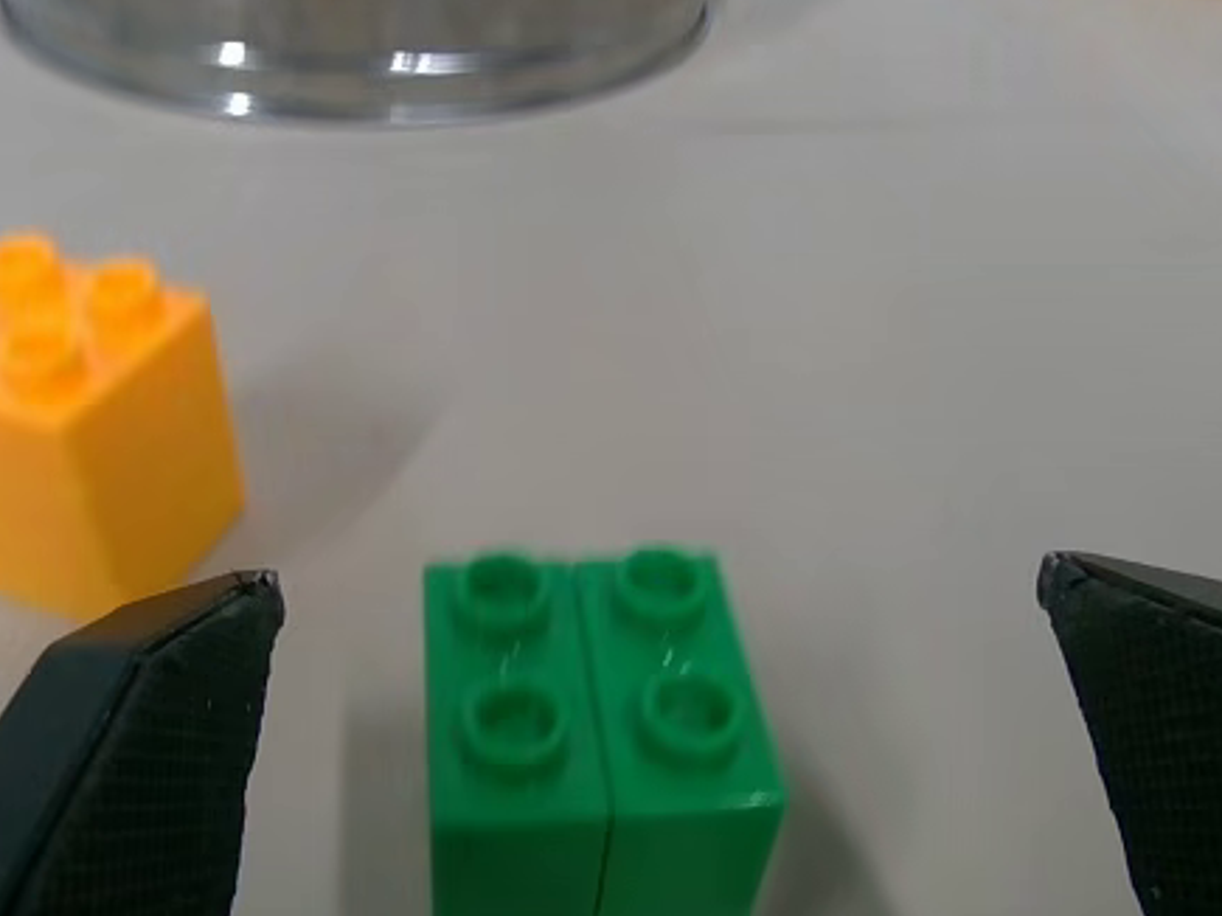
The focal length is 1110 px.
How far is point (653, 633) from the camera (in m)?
0.11
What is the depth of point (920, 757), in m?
0.15
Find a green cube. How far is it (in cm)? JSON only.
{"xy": [518, 779], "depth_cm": 9.9}
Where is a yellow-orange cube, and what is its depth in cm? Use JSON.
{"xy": [49, 400], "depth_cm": 13.2}
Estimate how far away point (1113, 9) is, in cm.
39.2
